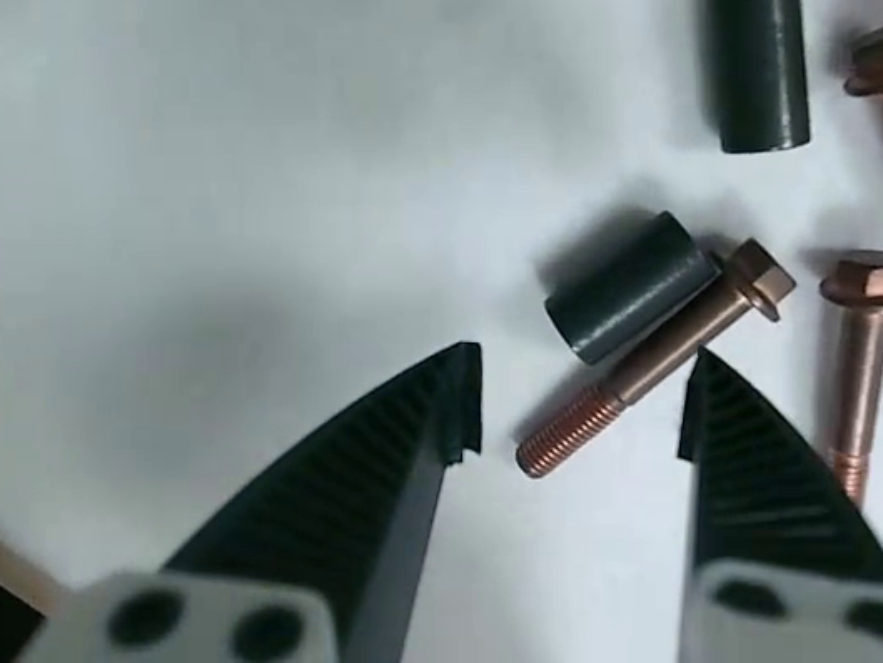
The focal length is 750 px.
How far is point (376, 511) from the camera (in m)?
0.093
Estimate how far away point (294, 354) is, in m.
0.175
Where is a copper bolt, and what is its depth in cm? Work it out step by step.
Position in the image: (753, 279)
Edge pixels: (545, 475), (778, 265)
Span in the image = sqrt((778 - 545)^2 + (475 - 265)^2) = 314 px
Physical span: about 7.1 cm
Depth = focal length * physical span / span in the image = 750 * 7.1 / 314 = 17.0 cm
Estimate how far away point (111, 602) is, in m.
0.074
